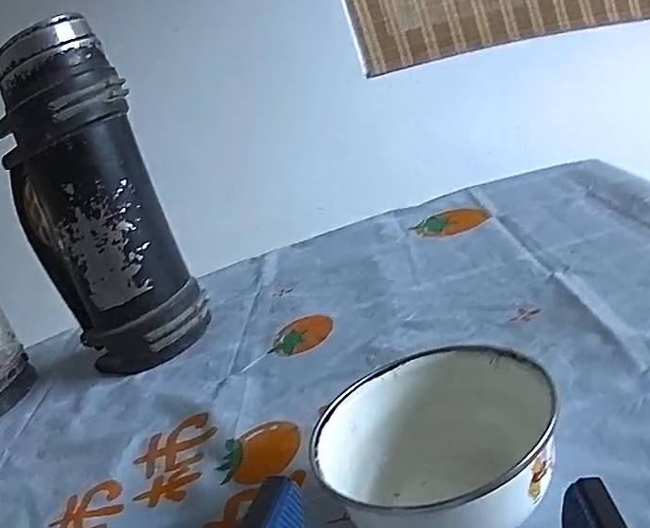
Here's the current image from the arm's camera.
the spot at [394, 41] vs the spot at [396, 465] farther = the spot at [394, 41]
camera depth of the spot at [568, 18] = 5.3 ft
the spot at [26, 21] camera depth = 5.5 ft
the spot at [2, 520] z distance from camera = 1.2 ft
